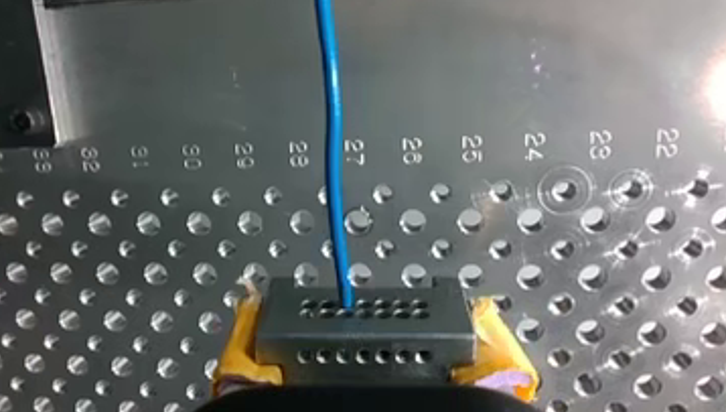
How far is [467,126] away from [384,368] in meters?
0.111

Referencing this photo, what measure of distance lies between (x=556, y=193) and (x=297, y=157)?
0.089 metres

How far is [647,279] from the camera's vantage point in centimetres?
20.6

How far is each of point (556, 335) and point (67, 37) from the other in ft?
0.666

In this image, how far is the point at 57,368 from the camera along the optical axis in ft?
0.825

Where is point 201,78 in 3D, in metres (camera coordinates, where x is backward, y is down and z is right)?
(-0.215, -0.045, -0.056)

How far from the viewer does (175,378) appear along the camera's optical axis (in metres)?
0.244

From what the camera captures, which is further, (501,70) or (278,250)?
(278,250)

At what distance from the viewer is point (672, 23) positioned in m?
0.189

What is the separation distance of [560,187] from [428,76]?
0.057 meters

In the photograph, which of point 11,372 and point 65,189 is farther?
point 11,372

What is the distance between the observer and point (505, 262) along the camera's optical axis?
0.213 metres

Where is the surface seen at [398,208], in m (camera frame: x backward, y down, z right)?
(-0.214, 0.001, 0.012)

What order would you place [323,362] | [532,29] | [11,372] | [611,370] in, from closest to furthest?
[323,362]
[532,29]
[611,370]
[11,372]

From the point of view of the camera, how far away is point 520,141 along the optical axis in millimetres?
203

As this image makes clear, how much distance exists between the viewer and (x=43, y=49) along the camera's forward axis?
218 millimetres

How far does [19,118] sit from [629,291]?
22.4 centimetres

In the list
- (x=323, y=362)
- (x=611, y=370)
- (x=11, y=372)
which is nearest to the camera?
(x=323, y=362)

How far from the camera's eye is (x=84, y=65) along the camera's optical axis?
0.724 ft

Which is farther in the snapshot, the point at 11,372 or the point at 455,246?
the point at 11,372

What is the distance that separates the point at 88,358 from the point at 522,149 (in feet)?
0.623

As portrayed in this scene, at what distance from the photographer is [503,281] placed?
21.4 cm

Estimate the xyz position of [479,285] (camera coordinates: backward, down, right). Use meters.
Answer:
(-0.216, 0.028, 0.041)
